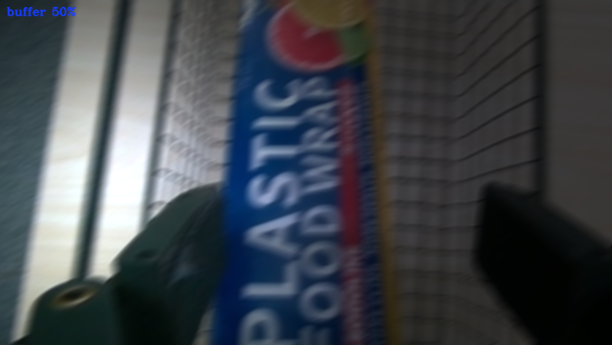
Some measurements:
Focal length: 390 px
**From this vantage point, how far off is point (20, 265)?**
about 79.7 centimeters

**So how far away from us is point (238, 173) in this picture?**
about 11.8 centimeters

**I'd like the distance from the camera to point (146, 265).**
about 6.2 centimeters

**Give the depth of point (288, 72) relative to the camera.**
about 13.3 centimeters

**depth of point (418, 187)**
about 22.7 centimeters

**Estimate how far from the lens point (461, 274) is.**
about 22.2 centimeters

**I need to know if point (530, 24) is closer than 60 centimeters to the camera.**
yep

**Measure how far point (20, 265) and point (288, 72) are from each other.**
about 90.7 centimeters

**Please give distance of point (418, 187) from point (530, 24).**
about 13.1 centimeters

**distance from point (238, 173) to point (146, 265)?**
about 5.8 centimeters

